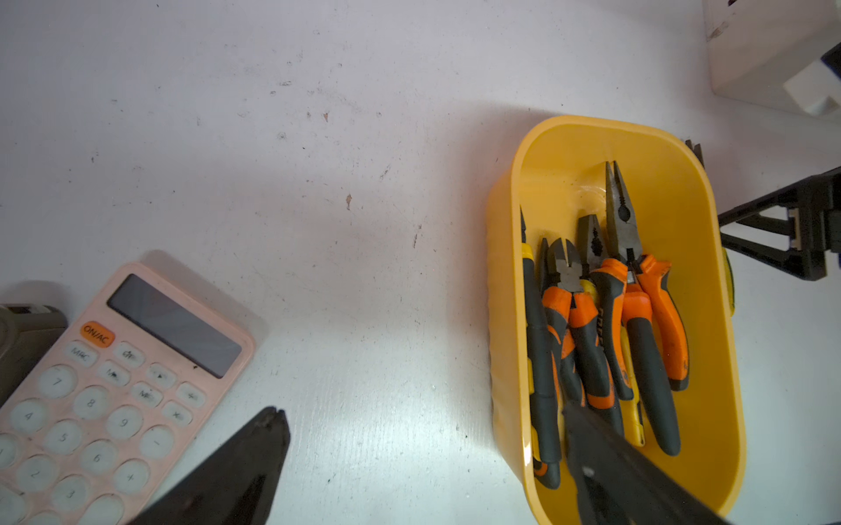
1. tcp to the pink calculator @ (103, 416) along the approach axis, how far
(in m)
0.044m in the pointing direction.
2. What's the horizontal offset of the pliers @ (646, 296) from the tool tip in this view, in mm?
It's 167mm to the right.
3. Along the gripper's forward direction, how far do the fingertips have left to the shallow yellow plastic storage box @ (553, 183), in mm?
The shallow yellow plastic storage box @ (553, 183) is 191mm ahead.
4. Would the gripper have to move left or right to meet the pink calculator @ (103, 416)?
Confirmed: left.
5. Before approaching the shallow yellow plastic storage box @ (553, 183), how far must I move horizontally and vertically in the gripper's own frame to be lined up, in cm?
In the gripper's own frame, pointing the fingers straight at the shallow yellow plastic storage box @ (553, 183) calls for a shift of 11.4cm to the right and 2.8cm up.
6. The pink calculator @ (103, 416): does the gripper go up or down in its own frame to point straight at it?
In the gripper frame, pointing straight at the pink calculator @ (103, 416) requires the gripper to move down.
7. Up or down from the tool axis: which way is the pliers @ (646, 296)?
For pointing at the pliers @ (646, 296), the required vertical shift in the gripper's own frame is down.
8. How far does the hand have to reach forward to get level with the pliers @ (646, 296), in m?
Something like 0.120m.
